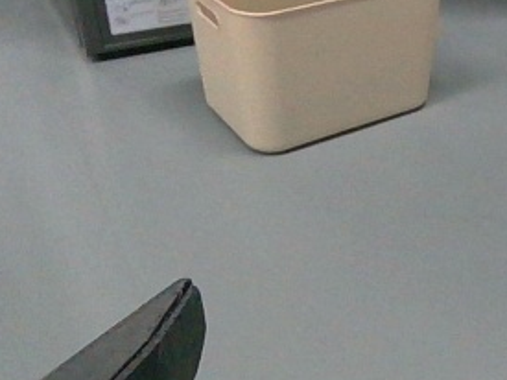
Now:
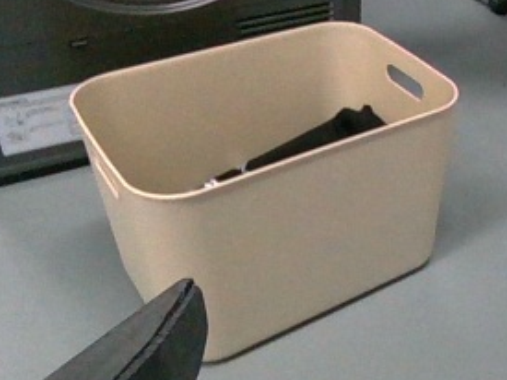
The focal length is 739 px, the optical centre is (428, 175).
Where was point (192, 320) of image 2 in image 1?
on the gripper
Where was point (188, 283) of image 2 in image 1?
on the gripper
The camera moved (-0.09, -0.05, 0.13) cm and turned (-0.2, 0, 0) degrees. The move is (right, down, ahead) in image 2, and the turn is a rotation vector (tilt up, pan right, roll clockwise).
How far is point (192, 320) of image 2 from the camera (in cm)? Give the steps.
Match in image 1: it moves with the camera, so can't triangulate
Depth by eye: about 9.6 cm
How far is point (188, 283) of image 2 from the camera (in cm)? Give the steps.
Match in image 1: it moves with the camera, so can't triangulate
Depth by eye: about 10.4 cm
